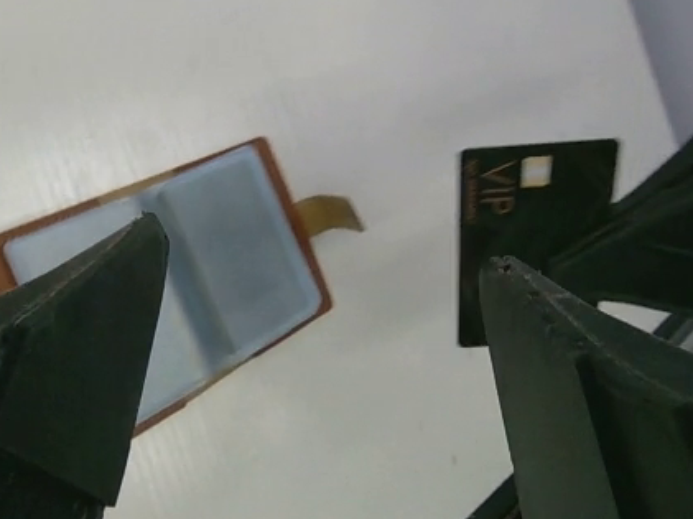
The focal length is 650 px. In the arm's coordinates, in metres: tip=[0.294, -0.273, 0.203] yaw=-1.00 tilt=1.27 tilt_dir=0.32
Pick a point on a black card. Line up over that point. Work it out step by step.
Black card: at (532, 198)
Spot straight below the gripper: (85, 330)
Offset right in the picture ≈ 0.096 m
Offset up in the picture ≈ 0.036 m
Picture right, in the arm's axes = (cos(yaw), sin(yaw)) = (cos(-1.00), sin(-1.00)) = (0.540, -0.841)
Picture up, in the arm's axes = (-sin(yaw), cos(yaw)) = (0.841, 0.540)
Move = offset right × picture right + offset up × picture up = 0.096 × (0.540, -0.841) + 0.036 × (0.841, 0.540) = (0.082, -0.061) m
New position = tip + move = (0.294, -0.273) + (0.082, -0.061) = (0.376, -0.334) m
Distance to move = √(0.082² + (-0.061)²) = 0.102 m
Lined up to begin with (within 0.02 m)? 0.102 ≥ 0.02, so no
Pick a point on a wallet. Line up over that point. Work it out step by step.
Wallet: at (247, 282)
Spot straight below the gripper: (85, 330)
Offset right in the picture ≈ 0.073 m
Offset up in the picture ≈ 0.026 m
Picture right, in the arm's axes = (cos(yaw), sin(yaw)) = (cos(-1.00), sin(-1.00)) = (0.540, -0.841)
Picture up, in the arm's axes = (-sin(yaw), cos(yaw)) = (0.841, 0.540)
Move = offset right × picture right + offset up × picture up = 0.073 × (0.540, -0.841) + 0.026 × (0.841, 0.540) = (0.061, -0.047) m
New position = tip + move = (0.294, -0.273) + (0.061, -0.047) = (0.355, -0.320) m
Distance to move = √(0.061² + (-0.047)²) = 0.077 m
Lined up to begin with (within 0.02 m)? 0.077 ≥ 0.02, so no
